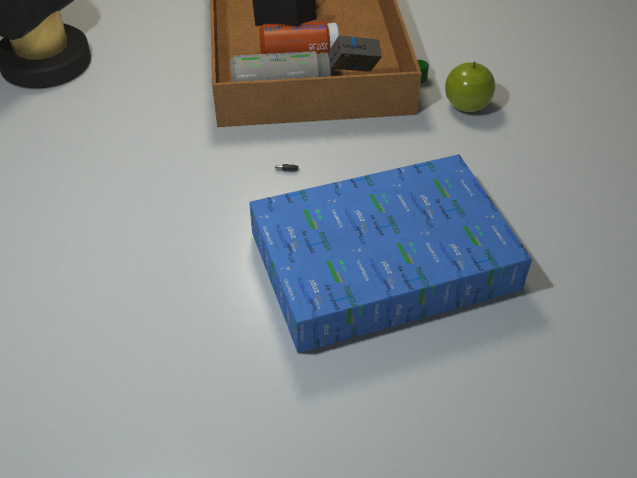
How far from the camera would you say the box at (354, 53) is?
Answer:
43in.
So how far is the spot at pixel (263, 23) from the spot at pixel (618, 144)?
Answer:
22in.
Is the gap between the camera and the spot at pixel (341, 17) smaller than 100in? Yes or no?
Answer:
Yes.
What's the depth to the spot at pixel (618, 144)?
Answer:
43in.
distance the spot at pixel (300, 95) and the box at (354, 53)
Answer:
4in.
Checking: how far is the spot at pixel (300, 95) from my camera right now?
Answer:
43in.
